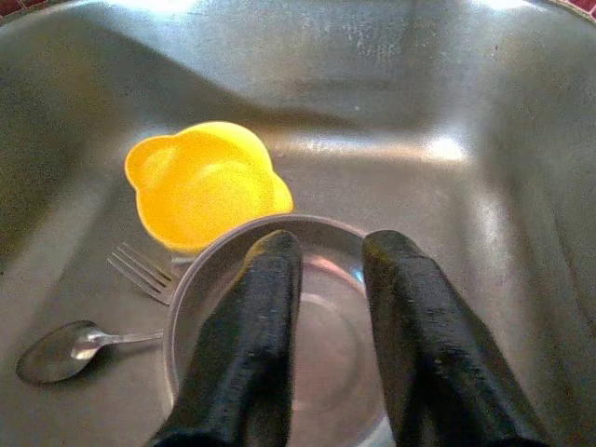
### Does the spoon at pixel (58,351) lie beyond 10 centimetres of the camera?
Yes

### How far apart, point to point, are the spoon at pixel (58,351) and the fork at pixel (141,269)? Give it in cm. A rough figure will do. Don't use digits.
Eight centimetres

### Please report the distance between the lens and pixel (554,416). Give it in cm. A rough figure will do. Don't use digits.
Nineteen centimetres

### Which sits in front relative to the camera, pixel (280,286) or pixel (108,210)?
Pixel (280,286)

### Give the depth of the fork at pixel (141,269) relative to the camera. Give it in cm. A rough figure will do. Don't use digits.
Thirty centimetres

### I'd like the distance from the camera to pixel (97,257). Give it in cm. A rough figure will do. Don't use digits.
Thirty-one centimetres

